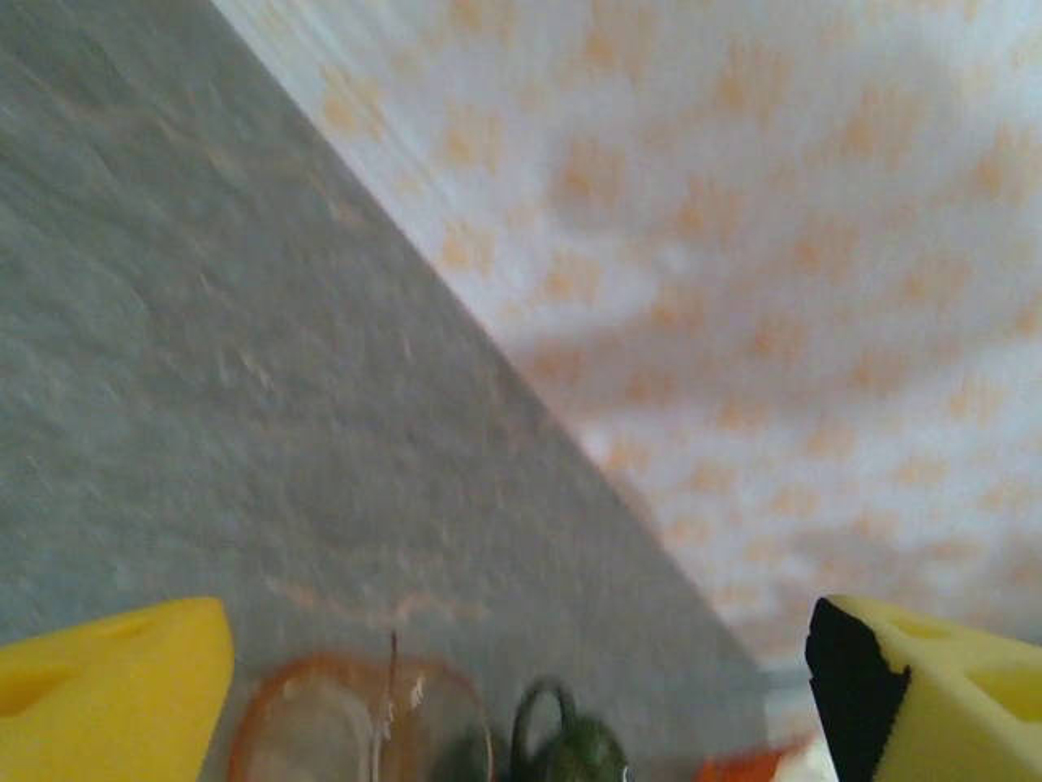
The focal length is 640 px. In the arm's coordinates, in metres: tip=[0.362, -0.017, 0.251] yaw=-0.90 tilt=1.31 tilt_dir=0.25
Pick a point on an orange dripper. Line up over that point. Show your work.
Orange dripper: pixel (349, 727)
Spot straight below the gripper: left of the picture
Gap right in the picture ≈ 0.178 m
Gap up in the picture ≈ 0.028 m
Picture right, in the arm's axes = (cos(yaw), sin(yaw)) = (cos(-0.90), sin(-0.90)) = (0.622, -0.783)
Picture up, in the arm's axes = (-sin(yaw), cos(yaw)) = (0.783, 0.622)
Move = gap right × picture right + gap up × picture up = 0.178 × (0.622, -0.783) + 0.028 × (0.783, 0.622) = (0.133, -0.122) m
Goal = tip + move = (0.362, -0.017) + (0.133, -0.122) = (0.495, -0.139) m
Length of the move = √(0.133² + (-0.122)²) = 0.180 m
Lined up to begin with (within 0.02 m)? 0.180 ≥ 0.02, so no
